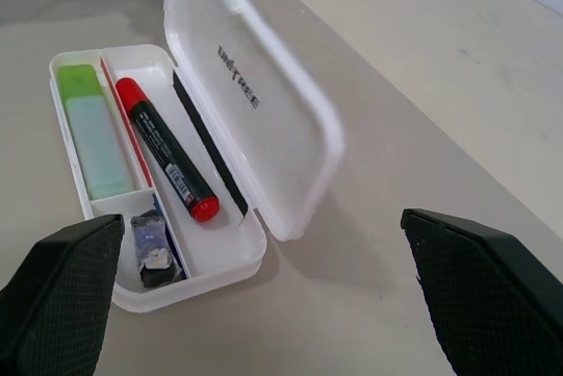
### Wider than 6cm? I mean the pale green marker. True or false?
False

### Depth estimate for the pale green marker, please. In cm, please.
25.1cm

